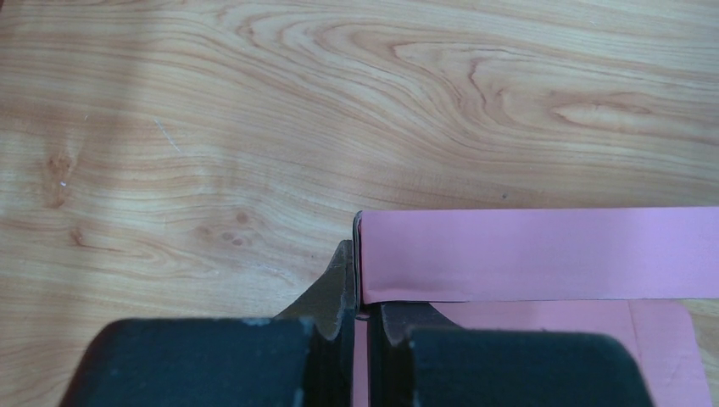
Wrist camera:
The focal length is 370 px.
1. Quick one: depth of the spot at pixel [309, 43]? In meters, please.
About 0.180 m from the camera.
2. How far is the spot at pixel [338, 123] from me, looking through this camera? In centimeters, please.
Depth: 17.6 cm.
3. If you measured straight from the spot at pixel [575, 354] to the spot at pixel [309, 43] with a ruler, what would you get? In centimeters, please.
Around 18.1 cm.
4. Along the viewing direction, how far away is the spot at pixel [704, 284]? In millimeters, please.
87 mm, roughly.
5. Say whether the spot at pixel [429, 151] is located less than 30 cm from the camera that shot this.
Yes
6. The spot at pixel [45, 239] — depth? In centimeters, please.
Maybe 17.0 cm.
